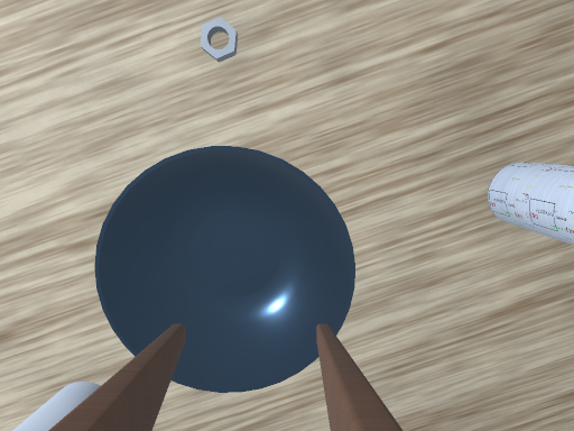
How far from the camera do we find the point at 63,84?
0.959 feet

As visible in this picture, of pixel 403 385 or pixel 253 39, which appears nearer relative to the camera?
pixel 253 39

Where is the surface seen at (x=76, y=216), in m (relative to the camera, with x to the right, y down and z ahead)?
(-0.179, 0.000, 0.313)

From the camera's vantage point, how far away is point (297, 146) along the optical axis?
0.307m

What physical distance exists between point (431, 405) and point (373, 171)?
23.8 centimetres

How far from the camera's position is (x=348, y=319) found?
33.9cm

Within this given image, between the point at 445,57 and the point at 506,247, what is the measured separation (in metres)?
0.174

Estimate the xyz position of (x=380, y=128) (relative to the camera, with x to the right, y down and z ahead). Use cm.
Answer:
(7.8, -7.3, 30.7)

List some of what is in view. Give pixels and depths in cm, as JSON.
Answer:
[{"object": "nut", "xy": [211, 30], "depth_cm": 27.9}, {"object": "bowl", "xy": [225, 266], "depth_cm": 32.1}]

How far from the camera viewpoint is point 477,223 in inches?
12.81

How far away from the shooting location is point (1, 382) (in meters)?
0.340

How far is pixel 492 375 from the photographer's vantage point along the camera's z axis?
0.355 m

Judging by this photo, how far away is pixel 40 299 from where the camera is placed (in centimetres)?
32.6

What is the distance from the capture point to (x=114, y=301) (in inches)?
10.78

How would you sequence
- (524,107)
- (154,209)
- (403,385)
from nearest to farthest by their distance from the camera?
(154,209)
(524,107)
(403,385)

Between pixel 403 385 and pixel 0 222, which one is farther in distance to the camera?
pixel 403 385

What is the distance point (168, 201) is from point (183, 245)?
4.5 cm

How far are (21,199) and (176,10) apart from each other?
201 millimetres
